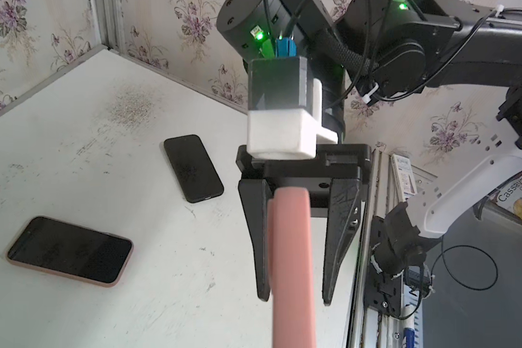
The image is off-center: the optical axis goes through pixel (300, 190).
Q: In the camera's frame, with x right, y down, z forward, what is the (x, y, z) position of the cased spare phone in cm?
A: -33.5, 8.3, 47.5
